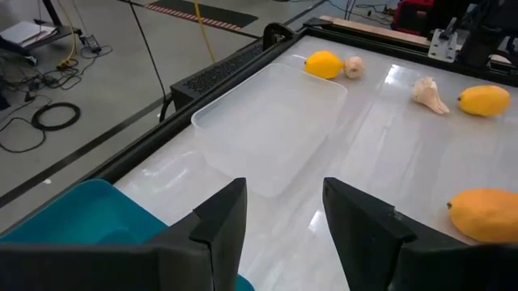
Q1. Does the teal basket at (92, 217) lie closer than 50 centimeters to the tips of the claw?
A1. Yes.

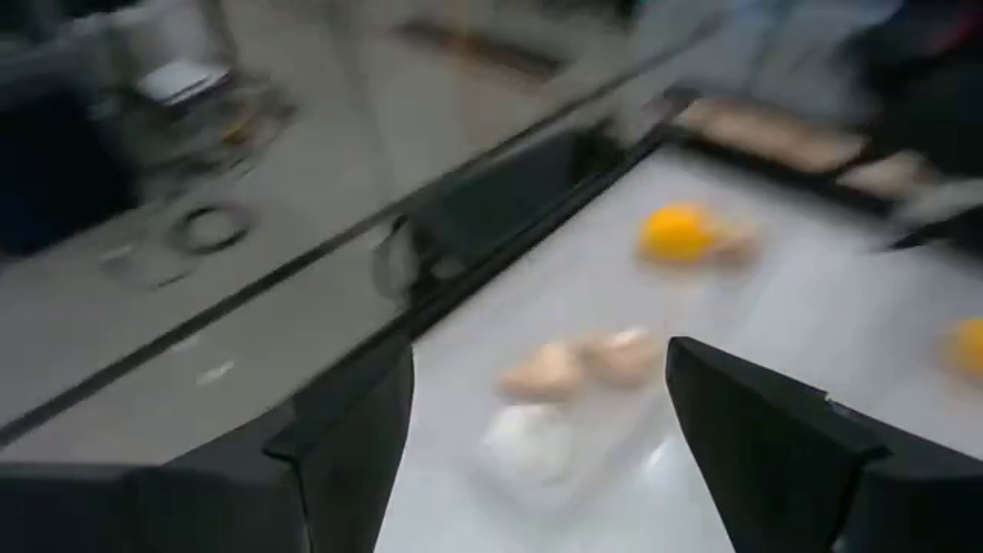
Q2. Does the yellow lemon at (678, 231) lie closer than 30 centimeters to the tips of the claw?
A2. No.

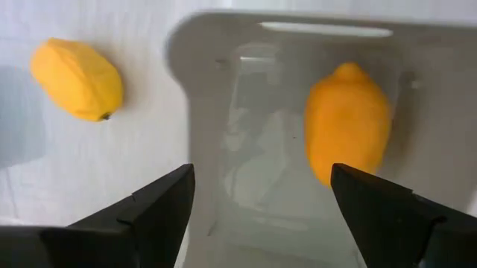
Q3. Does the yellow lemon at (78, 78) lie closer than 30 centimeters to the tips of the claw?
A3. Yes.

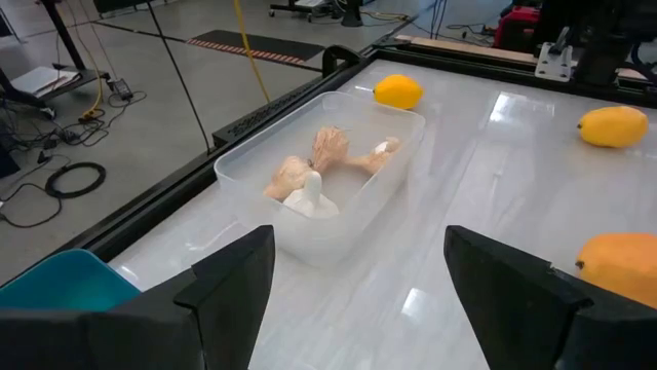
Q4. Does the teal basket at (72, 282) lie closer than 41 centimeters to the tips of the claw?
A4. Yes.

